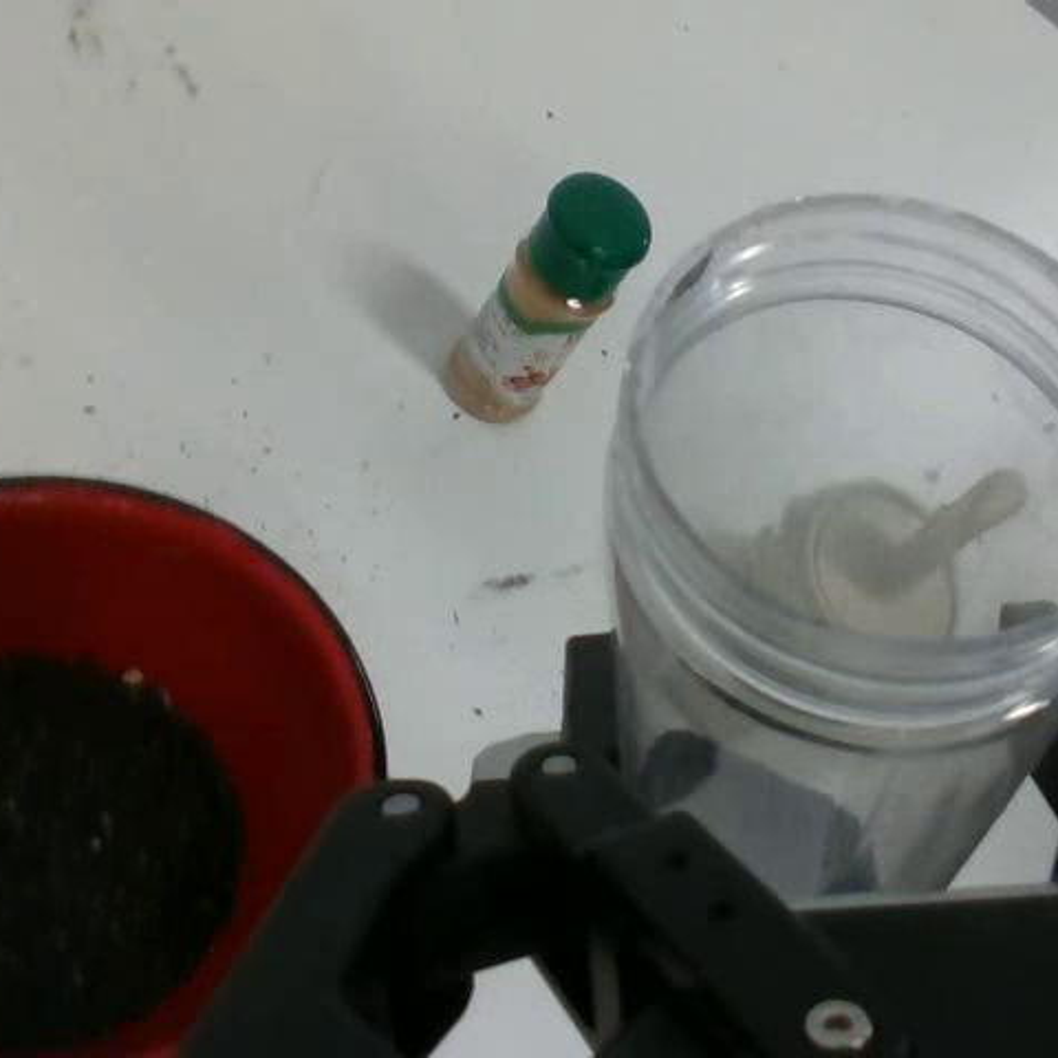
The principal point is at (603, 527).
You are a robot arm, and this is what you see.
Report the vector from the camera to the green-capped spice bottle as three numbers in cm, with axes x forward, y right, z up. (41.6, -0.4, 9.1)
